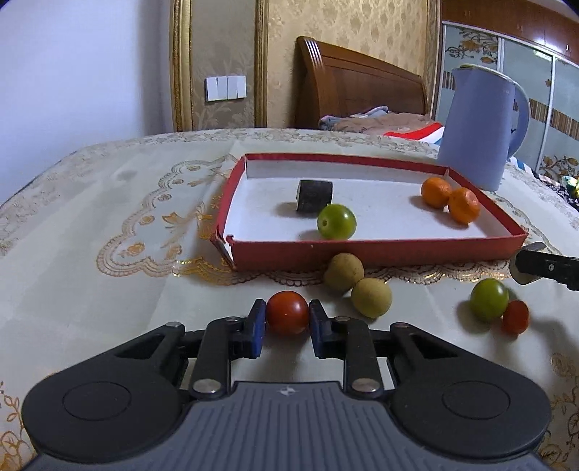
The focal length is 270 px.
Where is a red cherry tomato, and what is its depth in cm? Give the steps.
Pixel: (288, 312)
Edges: (287, 290), (287, 336)
Apparent size = 336 - 290 = 46 px
True size ≈ 2.5 cm
Distance = focal length × true size / apparent size = 270 × 2.5 / 46 = 14.7 cm
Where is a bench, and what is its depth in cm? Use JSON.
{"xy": [109, 290], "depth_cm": 18.0}
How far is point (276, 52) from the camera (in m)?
0.977
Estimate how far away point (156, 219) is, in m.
0.268
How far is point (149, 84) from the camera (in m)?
0.727
